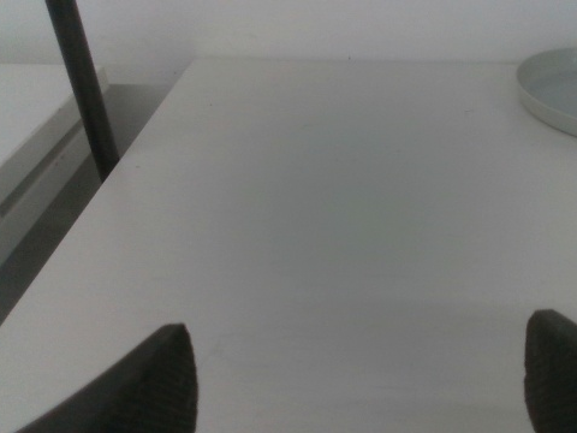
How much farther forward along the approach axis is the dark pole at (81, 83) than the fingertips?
about 11.9 in
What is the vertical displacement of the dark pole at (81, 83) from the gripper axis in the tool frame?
up 0.6 in
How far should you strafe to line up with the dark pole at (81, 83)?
left 7.6 in
